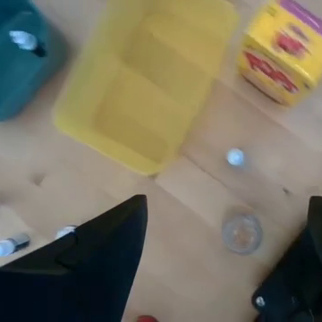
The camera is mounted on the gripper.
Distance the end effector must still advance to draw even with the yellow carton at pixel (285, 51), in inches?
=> 5.3 inches
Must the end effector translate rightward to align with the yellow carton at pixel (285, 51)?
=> Yes
